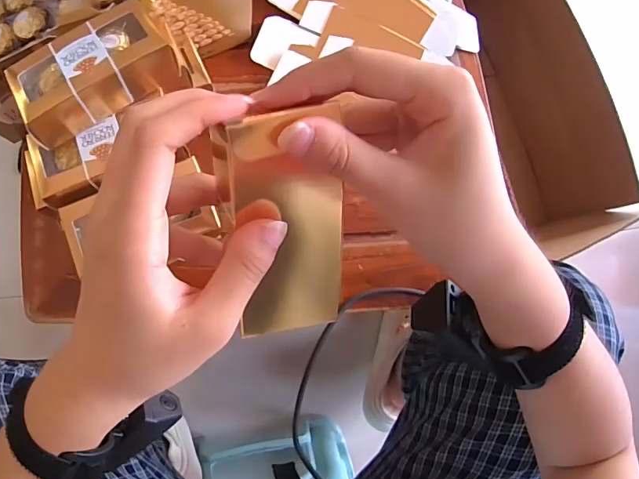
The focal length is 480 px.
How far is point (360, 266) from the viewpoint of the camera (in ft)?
1.309

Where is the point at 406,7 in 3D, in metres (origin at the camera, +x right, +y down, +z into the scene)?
(0.094, -0.207, 0.406)

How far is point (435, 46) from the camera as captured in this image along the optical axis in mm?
415

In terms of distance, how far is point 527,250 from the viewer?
192mm

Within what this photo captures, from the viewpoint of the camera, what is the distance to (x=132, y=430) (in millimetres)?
245

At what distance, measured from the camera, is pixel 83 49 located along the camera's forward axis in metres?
0.228

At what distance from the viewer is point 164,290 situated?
165 millimetres

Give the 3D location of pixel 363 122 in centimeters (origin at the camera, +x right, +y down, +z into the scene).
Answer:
(2.1, -5.1, 21.1)

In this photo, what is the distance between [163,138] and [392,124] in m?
0.105

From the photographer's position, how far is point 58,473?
192mm

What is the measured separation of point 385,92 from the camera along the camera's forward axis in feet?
0.553

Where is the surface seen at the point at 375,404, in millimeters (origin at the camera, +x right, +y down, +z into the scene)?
(101, 256, 739)

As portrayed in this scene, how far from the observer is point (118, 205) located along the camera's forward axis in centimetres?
15.4
